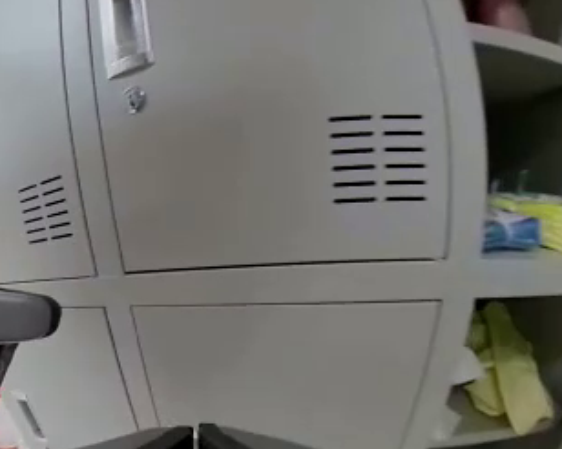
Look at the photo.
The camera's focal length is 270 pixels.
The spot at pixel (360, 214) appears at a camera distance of 208 mm.
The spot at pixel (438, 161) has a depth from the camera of 202 mm.
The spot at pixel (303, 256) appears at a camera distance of 212 mm.
